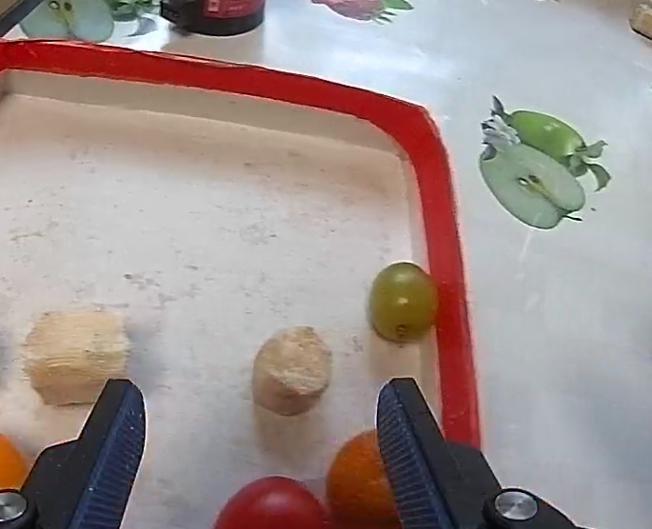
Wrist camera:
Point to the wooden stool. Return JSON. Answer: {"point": null}
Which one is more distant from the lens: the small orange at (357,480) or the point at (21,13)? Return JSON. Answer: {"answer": "point at (21,13)"}
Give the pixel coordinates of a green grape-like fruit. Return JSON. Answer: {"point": [400, 299]}
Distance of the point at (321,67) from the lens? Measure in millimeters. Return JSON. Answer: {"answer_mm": 311}
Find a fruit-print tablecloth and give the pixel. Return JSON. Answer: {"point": [574, 284]}
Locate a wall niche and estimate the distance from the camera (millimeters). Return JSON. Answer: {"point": null, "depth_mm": null}
